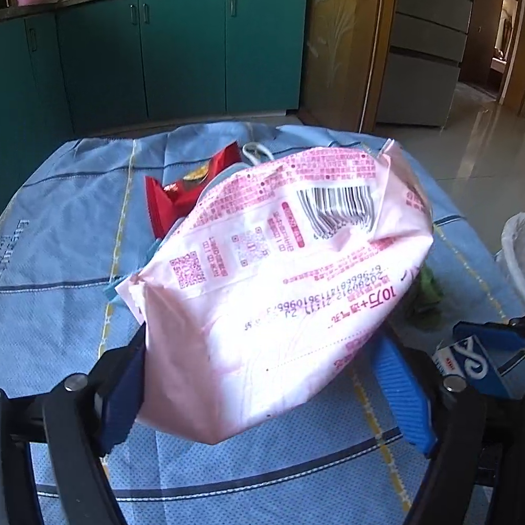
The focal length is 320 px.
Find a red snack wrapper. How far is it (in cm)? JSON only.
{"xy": [183, 193], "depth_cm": 22.3}
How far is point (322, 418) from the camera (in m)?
0.16
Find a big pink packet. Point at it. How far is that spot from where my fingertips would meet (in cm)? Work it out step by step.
Where the fingertips would meet: pixel (263, 320), depth: about 13.1 cm
Big pink packet: pixel (278, 287), depth: about 10.1 cm
Ahead = object depth - fingertip depth = 10.1 - 13.1 = -3.0 cm
Right of the fingertips: about 0.5 cm
Down from the fingertips: about -1.9 cm
Straight-line distance = sqrt(ahead^2 + right^2 + down^2) = sqrt((-3.0)^2 + 0.5^2 + (-1.9)^2) = 3.6 cm
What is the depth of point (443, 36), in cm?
140.8
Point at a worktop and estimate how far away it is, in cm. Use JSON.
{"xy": [16, 319], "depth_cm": 19.1}
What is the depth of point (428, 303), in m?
0.21
